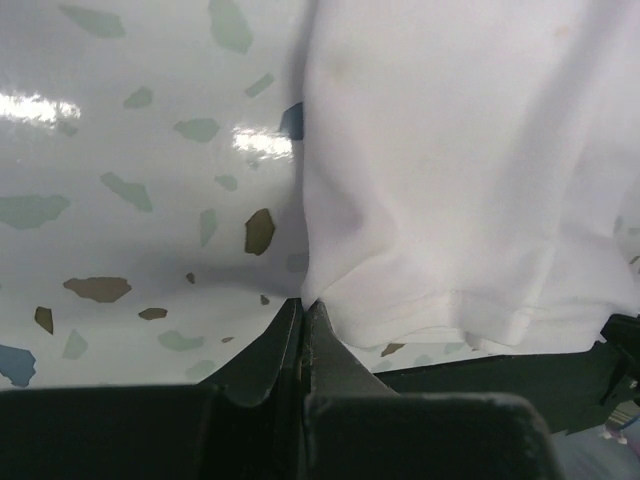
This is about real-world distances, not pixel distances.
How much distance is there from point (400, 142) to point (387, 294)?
0.220 feet

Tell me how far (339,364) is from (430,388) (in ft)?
0.64

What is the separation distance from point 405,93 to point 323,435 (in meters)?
0.13

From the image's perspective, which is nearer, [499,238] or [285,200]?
[285,200]

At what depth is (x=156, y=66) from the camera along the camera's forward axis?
0.12 m

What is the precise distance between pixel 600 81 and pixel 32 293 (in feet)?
0.79

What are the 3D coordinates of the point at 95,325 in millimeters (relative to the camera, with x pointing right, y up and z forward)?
(-88, -31, 148)

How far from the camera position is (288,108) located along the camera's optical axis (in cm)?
13.6

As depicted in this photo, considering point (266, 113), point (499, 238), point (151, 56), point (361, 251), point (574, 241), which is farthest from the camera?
point (574, 241)

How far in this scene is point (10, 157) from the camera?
0.367 feet

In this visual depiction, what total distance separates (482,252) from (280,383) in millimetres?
151

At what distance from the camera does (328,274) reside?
6.00 inches

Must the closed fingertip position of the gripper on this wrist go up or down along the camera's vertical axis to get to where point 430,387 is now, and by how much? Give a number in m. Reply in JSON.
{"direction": "down", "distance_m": 0.071}

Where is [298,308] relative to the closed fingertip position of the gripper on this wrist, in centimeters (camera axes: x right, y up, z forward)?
(-0.1, 0.3, -1.9)

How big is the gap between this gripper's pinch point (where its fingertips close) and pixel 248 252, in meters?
0.03

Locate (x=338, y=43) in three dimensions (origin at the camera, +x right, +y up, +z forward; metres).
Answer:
(0.004, 0.065, 0.127)

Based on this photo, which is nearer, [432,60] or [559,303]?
[432,60]

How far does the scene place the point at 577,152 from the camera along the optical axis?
184 mm

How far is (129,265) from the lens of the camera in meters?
0.14

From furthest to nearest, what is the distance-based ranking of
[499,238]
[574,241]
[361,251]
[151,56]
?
[574,241]
[499,238]
[361,251]
[151,56]

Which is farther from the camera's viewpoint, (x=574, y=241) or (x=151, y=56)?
(x=574, y=241)

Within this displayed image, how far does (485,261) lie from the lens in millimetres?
198

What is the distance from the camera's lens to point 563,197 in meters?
0.20

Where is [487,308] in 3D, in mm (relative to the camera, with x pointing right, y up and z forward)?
(87, -35, 210)

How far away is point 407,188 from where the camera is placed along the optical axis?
6.32 inches

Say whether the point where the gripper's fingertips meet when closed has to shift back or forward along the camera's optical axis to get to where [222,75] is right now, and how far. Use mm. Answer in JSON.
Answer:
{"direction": "back", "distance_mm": 26}

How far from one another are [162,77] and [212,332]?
10.4cm
